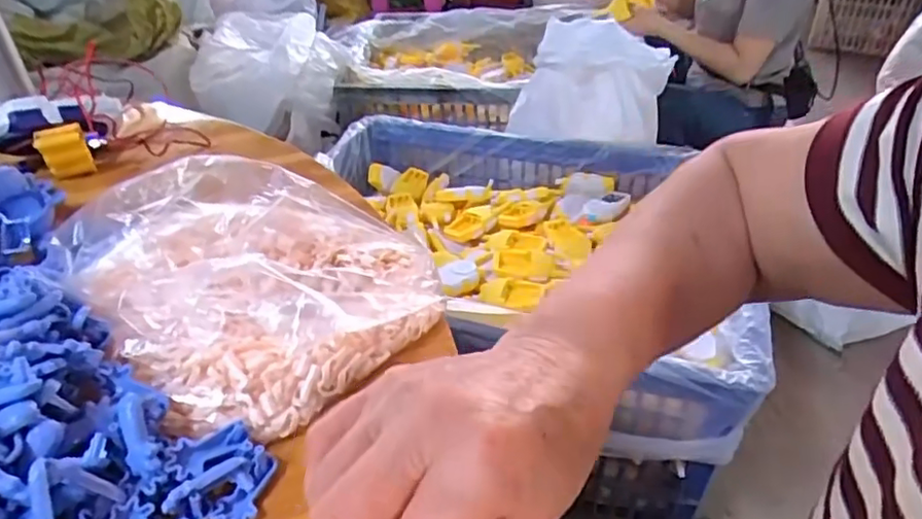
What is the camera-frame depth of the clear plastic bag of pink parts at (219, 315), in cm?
38.6
